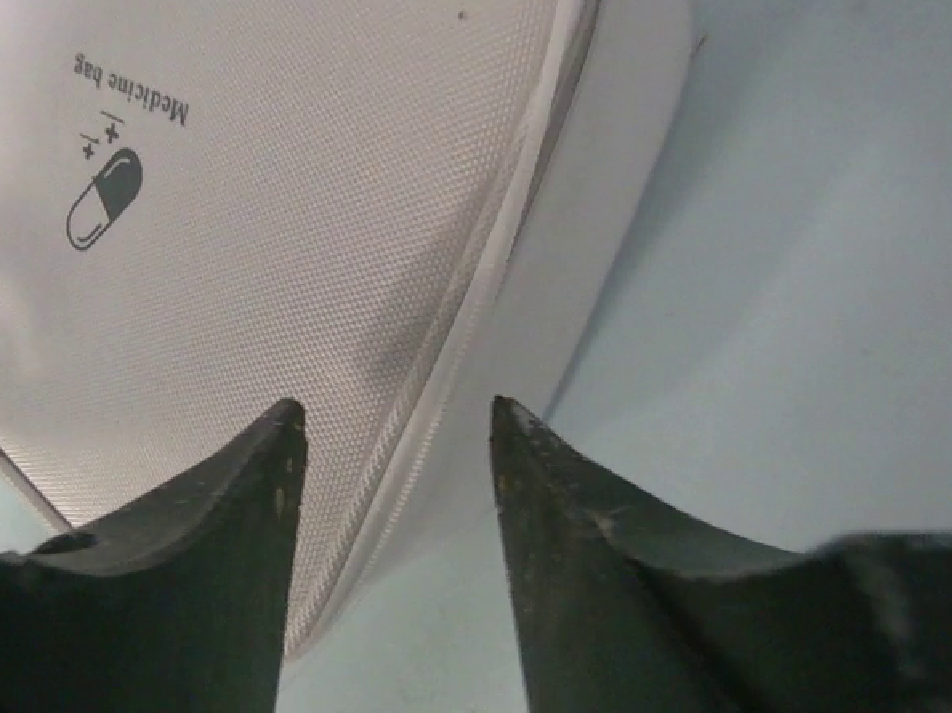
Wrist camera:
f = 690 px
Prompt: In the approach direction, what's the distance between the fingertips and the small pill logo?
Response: approximately 0.086 meters

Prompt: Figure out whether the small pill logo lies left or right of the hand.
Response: left

